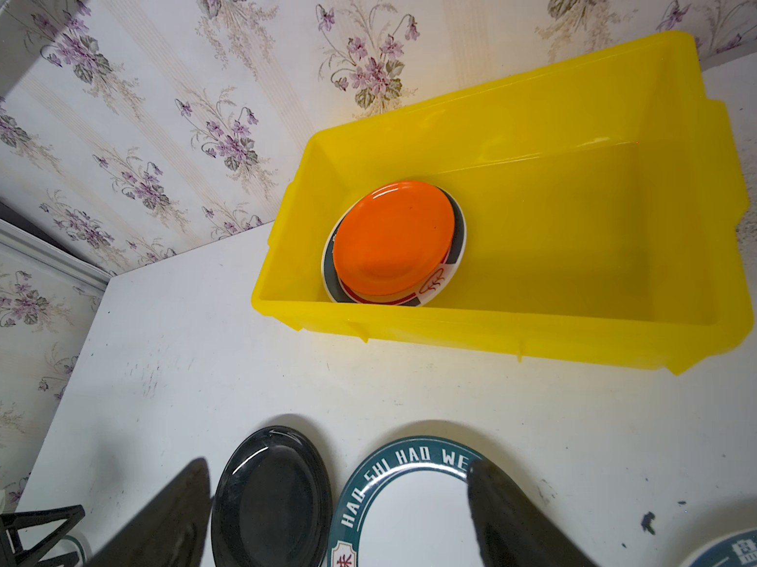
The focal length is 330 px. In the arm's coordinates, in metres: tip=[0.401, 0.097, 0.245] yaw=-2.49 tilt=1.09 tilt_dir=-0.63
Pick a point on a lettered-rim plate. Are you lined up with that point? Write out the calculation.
Lettered-rim plate: at (422, 452)
Spot straight below the gripper: (469, 491)
Error right in the image ≈ -0.032 m
Error up in the image ≈ 0.028 m
Image right, in the arm's axes = (cos(yaw), sin(yaw)) = (cos(-2.49), sin(-2.49)) = (-0.795, -0.606)
Image up, in the arm's axes = (-sin(yaw), cos(yaw)) = (0.606, -0.795)
Move = error right · image right + error up · image up = -0.032 · (-0.795, -0.606) + 0.028 · (0.606, -0.795) = (0.042, -0.003) m
Goal = tip + move = (0.401, 0.097) + (0.042, -0.003) = (0.443, 0.094) m
Length of the move = √(0.042² + (-0.003)²) = 0.042 m
Lined up (within 0.02 m)? 0.042 ≥ 0.02, so no
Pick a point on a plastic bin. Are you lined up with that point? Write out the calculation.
Plastic bin: at (584, 159)
Spot straight below the gripper: (469, 491)
Error right in the image ≈ 0.175 m
Error up in the image ≈ 0.276 m
Image right, in the arm's axes = (cos(yaw), sin(yaw)) = (cos(-2.49), sin(-2.49)) = (-0.795, -0.606)
Image up, in the arm's axes = (-sin(yaw), cos(yaw)) = (0.606, -0.795)
Move = error right · image right + error up · image up = 0.175 · (-0.795, -0.606) + 0.276 · (0.606, -0.795) = (0.028, -0.325) m
Goal = tip + move = (0.401, 0.097) + (0.028, -0.325) = (0.429, -0.228) m
Length of the move = √(0.028² + (-0.325)²) = 0.326 m
Lined up (within 0.02 m)? 0.326 ≥ 0.02, so no
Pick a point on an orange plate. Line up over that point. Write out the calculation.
Orange plate: at (396, 229)
Spot straight below the gripper: (469, 491)
Error right in the image ≈ -0.026 m
Error up in the image ≈ 0.260 m
Image right, in the arm's axes = (cos(yaw), sin(yaw)) = (cos(-2.49), sin(-2.49)) = (-0.795, -0.606)
Image up, in the arm's axes = (-sin(yaw), cos(yaw)) = (0.606, -0.795)
Move = error right · image right + error up · image up = -0.026 · (-0.795, -0.606) + 0.260 · (0.606, -0.795) = (0.178, -0.191) m
Goal = tip + move = (0.401, 0.097) + (0.178, -0.191) = (0.579, -0.094) m
Length of the move = √(0.178² + (-0.191)²) = 0.261 m
Already lined up (within 0.02 m)? 0.261 ≥ 0.02, so no
